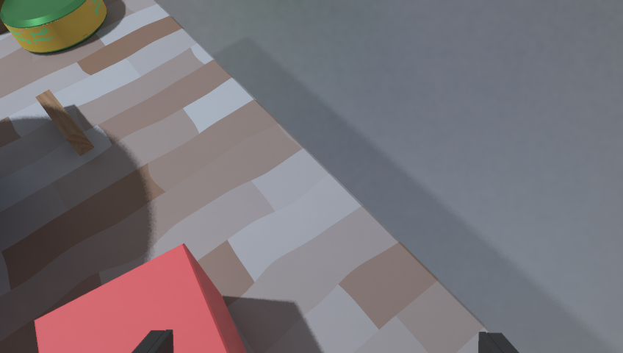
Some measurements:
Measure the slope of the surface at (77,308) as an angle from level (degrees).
0
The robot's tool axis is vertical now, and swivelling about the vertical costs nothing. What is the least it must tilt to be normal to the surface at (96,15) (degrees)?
90
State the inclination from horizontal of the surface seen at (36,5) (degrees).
0
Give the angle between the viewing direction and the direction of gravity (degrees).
38
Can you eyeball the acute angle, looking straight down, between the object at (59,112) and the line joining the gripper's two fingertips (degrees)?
48
